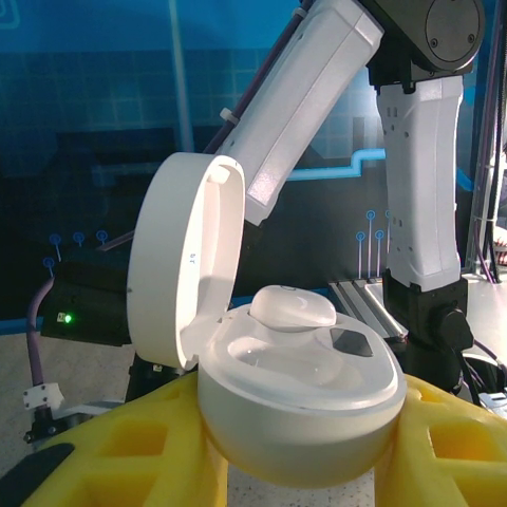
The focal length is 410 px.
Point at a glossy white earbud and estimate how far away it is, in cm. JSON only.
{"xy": [286, 308], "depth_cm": 9.0}
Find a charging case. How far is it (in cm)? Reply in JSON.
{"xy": [302, 388], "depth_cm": 6.5}
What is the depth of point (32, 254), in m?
0.665
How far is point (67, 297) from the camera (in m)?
0.294
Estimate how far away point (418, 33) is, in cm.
30.0
